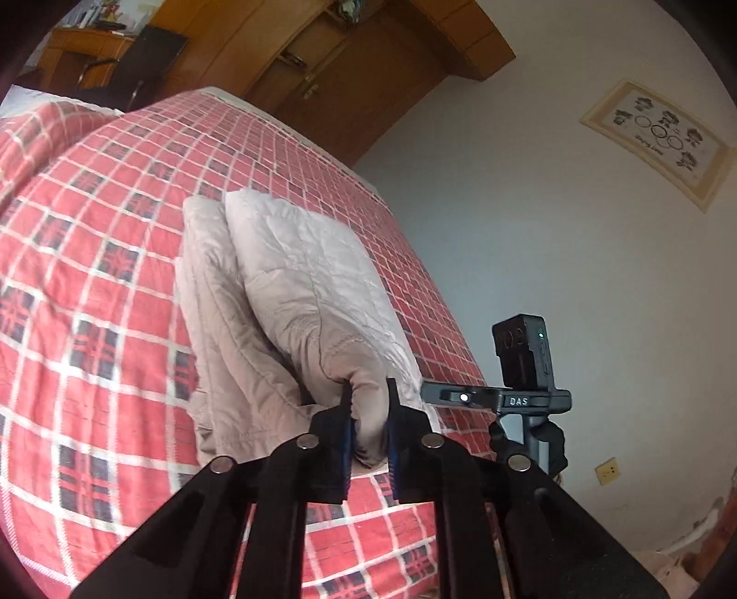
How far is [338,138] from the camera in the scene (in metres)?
2.535

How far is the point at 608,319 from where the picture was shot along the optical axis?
839 millimetres

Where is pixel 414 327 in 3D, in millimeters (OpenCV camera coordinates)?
(97, 30, 589)

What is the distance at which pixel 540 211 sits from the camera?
3.852 ft

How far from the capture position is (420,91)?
7.386 feet

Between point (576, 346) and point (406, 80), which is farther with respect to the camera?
point (406, 80)

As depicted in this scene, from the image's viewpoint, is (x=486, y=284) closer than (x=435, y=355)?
No

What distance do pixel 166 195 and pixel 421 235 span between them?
64.02 inches

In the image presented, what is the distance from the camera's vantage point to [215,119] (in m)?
0.540

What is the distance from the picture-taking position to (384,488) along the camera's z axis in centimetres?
25.6

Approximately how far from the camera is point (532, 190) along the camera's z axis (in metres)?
1.224

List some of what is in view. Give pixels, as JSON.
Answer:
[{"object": "pale beige quilted jacket", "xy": [295, 295]}]

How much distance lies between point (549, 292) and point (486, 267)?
0.369 m

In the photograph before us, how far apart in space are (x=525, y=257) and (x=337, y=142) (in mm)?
2319

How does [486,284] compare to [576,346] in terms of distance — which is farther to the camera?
[486,284]

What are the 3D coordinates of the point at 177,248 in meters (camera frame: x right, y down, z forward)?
(-0.213, -0.072, 0.258)

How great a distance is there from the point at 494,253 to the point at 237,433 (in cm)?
143.6

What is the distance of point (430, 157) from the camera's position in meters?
1.921
